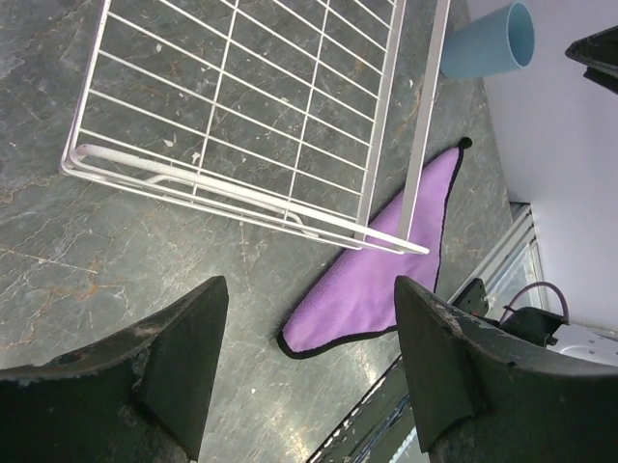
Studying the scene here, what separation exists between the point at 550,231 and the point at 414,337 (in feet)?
2.494

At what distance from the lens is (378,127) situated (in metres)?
0.389

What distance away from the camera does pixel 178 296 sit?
12.73 inches

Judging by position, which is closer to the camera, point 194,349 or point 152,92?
point 194,349

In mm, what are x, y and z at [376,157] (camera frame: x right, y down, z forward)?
(62, -75, 385)

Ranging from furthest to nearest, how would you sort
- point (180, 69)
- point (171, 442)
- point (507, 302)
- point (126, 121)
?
1. point (507, 302)
2. point (180, 69)
3. point (126, 121)
4. point (171, 442)

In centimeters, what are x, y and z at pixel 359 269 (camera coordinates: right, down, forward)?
(5.2, 4.5, 43.8)

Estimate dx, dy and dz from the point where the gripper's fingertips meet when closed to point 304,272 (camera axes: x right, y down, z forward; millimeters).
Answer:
(-9, 25, 257)

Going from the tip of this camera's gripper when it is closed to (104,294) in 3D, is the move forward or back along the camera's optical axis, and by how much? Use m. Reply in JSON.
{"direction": "forward", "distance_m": 0.138}

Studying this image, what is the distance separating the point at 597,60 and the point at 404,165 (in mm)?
222

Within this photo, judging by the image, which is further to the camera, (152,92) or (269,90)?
(269,90)

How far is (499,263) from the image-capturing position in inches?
26.70

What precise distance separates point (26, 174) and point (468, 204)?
1.854 feet

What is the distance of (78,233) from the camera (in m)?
0.274

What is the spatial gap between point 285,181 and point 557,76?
492 mm

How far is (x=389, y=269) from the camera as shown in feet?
1.577

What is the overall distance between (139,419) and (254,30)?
0.360 m

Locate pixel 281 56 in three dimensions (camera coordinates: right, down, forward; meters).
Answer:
(-0.033, -0.173, 0.372)

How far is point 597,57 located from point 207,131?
0.362 metres

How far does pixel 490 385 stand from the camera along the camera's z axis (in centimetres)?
6.7

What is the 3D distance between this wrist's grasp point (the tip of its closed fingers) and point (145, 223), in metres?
0.206

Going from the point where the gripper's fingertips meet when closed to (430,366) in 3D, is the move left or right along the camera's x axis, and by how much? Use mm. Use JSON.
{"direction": "right", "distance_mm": 33}

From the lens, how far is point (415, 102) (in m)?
0.505

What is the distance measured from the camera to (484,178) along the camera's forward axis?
0.629 m

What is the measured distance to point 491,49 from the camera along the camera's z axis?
0.461 m

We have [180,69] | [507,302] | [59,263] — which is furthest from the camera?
[507,302]

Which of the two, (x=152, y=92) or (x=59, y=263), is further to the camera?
(x=152, y=92)
